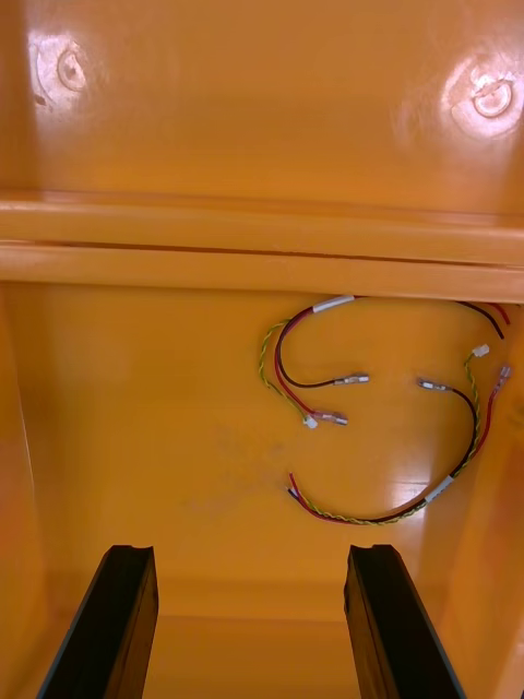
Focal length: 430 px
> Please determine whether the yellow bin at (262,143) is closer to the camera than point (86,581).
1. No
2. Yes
2.
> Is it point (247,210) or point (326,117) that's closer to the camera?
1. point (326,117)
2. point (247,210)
2.
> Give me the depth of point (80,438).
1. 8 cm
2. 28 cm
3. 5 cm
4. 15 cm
2.
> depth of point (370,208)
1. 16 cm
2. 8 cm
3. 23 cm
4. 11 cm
3.
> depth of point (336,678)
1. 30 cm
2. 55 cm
1.
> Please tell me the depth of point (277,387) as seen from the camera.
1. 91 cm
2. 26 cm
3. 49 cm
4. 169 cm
2.
